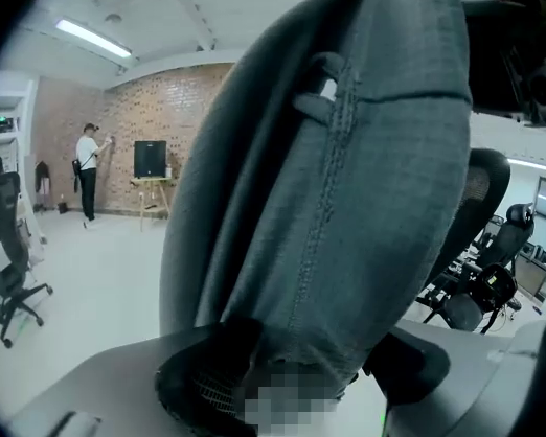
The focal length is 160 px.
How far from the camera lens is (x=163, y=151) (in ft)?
6.30

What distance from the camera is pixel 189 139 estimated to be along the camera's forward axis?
221.5 cm

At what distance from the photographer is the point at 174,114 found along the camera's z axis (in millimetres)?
2108

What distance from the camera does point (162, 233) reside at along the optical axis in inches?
79.30

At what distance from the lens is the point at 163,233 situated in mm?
2020

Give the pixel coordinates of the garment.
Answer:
[348, 178]

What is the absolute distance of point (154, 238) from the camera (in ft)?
6.04
